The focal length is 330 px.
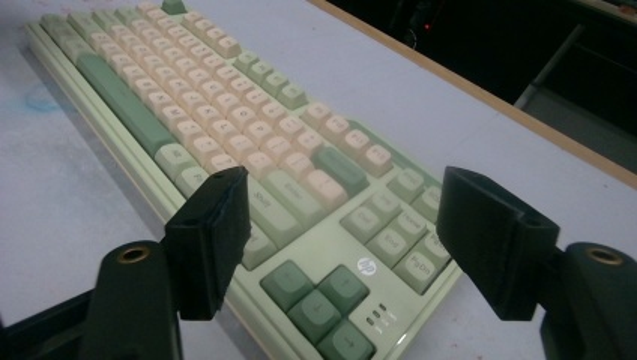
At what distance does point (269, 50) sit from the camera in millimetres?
378

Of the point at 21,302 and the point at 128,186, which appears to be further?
the point at 128,186

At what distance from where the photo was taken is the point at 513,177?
12.07 inches

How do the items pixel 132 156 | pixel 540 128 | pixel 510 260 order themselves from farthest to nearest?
1. pixel 540 128
2. pixel 132 156
3. pixel 510 260

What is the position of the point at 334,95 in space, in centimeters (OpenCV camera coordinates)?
(1.7, -8.7, 33.8)

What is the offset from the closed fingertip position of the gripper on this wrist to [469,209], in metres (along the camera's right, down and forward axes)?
(0.032, 0.001, -0.024)

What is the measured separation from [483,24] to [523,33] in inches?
8.39

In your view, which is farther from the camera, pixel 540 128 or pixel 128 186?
pixel 540 128

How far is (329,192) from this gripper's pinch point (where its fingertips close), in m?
0.079

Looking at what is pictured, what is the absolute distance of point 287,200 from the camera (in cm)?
18.3

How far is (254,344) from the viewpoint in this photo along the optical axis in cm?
15.4

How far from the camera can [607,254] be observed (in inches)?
2.47

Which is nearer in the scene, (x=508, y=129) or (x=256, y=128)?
(x=256, y=128)

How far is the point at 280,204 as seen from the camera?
0.600 ft

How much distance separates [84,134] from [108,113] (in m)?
0.029

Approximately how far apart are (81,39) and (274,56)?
0.181 metres

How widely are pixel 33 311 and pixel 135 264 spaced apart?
0.126 meters

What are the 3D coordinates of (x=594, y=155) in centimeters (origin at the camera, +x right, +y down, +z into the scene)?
(35.3, -3.1, 41.3)

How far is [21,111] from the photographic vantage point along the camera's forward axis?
224mm

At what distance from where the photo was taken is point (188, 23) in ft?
0.991

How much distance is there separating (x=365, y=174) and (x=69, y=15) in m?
0.281

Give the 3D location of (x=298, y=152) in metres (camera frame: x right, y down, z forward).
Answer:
(-0.013, -0.018, 0.216)

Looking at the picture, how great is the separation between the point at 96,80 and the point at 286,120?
0.133 metres

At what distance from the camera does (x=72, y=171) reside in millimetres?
199

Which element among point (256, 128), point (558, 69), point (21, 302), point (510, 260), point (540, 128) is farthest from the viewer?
point (558, 69)

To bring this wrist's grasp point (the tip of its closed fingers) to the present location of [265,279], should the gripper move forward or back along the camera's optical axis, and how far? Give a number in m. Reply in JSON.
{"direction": "forward", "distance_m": 0.041}

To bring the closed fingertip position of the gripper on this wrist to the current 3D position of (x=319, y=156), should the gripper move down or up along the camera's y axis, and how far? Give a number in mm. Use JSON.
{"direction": "up", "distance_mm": 21}
